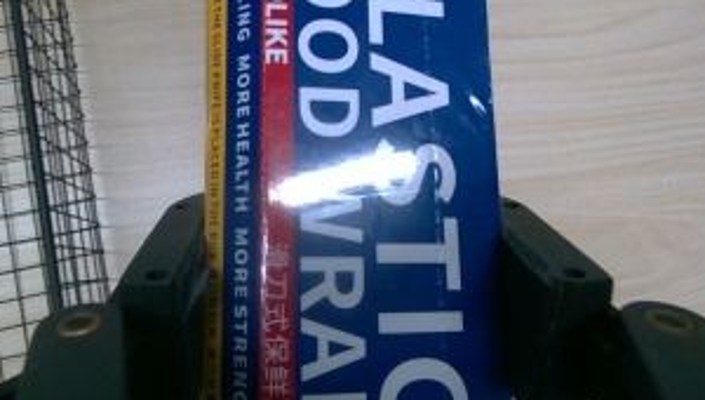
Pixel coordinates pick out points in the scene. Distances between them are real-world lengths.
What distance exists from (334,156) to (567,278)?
39mm

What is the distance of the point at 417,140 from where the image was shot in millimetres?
89

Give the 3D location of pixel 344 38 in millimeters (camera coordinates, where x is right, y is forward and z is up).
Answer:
(-2, 89, 28)

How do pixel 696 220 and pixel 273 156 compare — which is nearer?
pixel 273 156

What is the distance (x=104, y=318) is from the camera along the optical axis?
0.07 meters

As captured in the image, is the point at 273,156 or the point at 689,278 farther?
the point at 689,278

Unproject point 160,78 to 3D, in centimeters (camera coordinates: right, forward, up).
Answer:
(-9.6, 24.6, 6.1)

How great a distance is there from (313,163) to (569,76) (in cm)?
25.2

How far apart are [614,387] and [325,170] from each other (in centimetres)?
5.1

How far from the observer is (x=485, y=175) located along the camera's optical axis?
91 mm

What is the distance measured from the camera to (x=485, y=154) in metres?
0.09

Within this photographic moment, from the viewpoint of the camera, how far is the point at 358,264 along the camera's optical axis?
8.2 cm

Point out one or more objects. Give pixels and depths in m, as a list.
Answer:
- plastic wrap box (360, 208): 0.084 m

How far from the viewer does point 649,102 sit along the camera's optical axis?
0.30 metres

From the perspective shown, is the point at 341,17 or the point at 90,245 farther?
the point at 90,245

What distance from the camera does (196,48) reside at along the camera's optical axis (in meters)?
0.25

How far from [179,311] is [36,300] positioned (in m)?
0.20

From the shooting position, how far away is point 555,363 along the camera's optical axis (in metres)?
0.08
